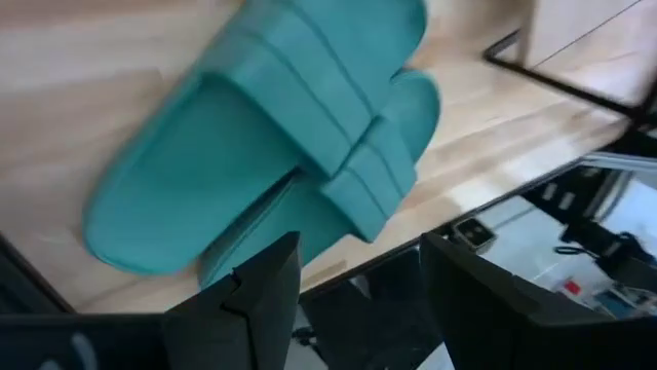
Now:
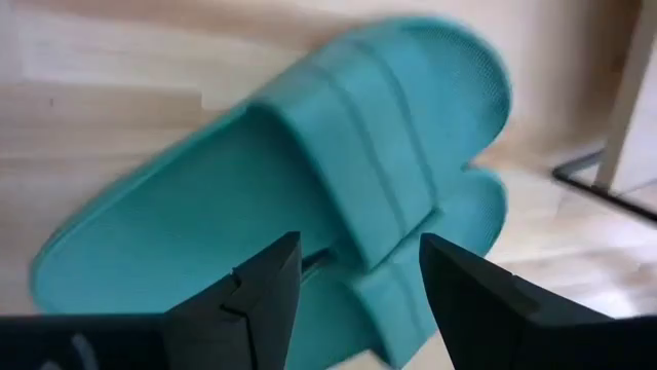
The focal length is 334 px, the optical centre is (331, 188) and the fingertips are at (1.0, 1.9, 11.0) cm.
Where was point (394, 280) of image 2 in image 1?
[353, 179]
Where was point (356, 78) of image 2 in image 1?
[281, 32]
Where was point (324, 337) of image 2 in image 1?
[312, 233]
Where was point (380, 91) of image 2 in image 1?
[305, 37]
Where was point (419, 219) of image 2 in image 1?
[362, 131]
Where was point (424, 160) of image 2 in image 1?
[354, 84]
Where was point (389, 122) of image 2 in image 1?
[320, 62]
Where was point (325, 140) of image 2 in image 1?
[270, 92]
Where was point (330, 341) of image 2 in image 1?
[317, 235]
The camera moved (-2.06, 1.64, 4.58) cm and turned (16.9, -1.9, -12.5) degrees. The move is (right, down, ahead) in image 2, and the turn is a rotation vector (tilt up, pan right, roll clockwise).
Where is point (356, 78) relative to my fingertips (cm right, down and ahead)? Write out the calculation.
In image 1: (281, 32)
Lens distortion: small
Corrected for the turn = (281, 32) rotated by (-16.9, 1.9, 12.5) degrees = (318, 135)
Disparity in y = 135 - 78 = 57 px
Pixels from centre = 135 - 188 = -53 px
Depth = (focal length * move down - pixels from centre * move ahead) / disparity = (334 * 1.64 - (-53) * 4.58) / 57 = (547.76 - (-242.74)) / 57 = 790.5 / 57 = 13.9 cm
Right of the camera = (x - centre x) * depth / focal length = (356 - 331) * 13.9 / 334 = 1.0 cm
Down from the camera = (y - centre y) * depth / focal length = (78 - 188) * 13.9 / 334 = -4.6 cm
Offset = (right, down, depth) - fingertips = (1.0, -4.6, 13.9) - (1.0, 1.9, 11.0) = (0.0, -6.5, 2.9) cm
If I closed now, would that point be between the fingertips? no
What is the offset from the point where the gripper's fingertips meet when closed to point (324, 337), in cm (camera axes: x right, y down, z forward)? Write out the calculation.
In image 1: (312, 233)
Lens distortion: small
Corrected for the turn = (312, 233) rotated by (-16.9, 1.9, 12.5) degrees = (300, 335)
Disparity in x = 300 - 324 = -24 px
Pixels from centre = 300 - 331 = -31 px
Depth = (focal length * move right - pixels from centre * move ahead) / disparity = (334 * (-2.06) - (-31) * 4.58) / (-24) = (-688.04 - (-141.98)) / (-24) = -546.06 / (-24) = 22.8 cm
Right of the camera = (x - centre x) * depth / focal length = (324 - 331) * 22.8 / 334 = -0.5 cm
Down from the camera = (y - centre y) * depth / focal length = (337 - 188) * 22.8 / 334 = 10.2 cm
Offset = (right, down, depth) - fingertips = (-0.5, 10.2, 22.8) - (1.0, 1.9, 11.0) = (-1.5, 8.3, 11.8) cm
If I closed now, would that point be between the fingertips? no
